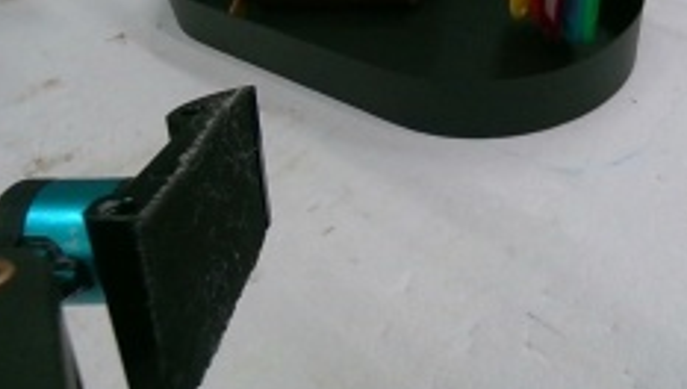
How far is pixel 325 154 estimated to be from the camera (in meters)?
0.283

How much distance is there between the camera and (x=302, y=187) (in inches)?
10.66

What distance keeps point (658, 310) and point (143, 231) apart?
174mm

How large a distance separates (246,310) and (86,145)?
13.9cm

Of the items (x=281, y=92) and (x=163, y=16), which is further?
(x=163, y=16)

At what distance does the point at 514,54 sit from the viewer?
312 millimetres

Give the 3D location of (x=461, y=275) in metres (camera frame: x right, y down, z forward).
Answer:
(0.042, 0.028, 0.222)

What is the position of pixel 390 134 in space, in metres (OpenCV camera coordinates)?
(0.022, -0.027, 0.285)

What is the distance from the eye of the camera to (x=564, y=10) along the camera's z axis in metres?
0.288

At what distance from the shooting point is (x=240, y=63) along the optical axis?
351 millimetres

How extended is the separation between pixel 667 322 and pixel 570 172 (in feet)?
0.246

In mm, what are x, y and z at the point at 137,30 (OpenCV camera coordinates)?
(-122, -99, 401)

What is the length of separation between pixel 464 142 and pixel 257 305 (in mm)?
110

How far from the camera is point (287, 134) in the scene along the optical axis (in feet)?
0.983

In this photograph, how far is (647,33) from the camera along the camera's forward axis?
0.308m

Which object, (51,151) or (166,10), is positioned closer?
(51,151)

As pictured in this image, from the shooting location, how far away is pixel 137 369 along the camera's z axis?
0.084 metres

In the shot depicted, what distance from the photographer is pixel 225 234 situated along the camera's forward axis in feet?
0.334

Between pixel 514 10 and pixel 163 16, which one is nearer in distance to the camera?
pixel 514 10

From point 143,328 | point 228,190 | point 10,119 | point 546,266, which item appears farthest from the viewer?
point 10,119

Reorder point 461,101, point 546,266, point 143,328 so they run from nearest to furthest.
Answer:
point 143,328
point 546,266
point 461,101

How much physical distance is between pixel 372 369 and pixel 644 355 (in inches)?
3.28

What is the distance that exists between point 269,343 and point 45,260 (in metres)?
0.148
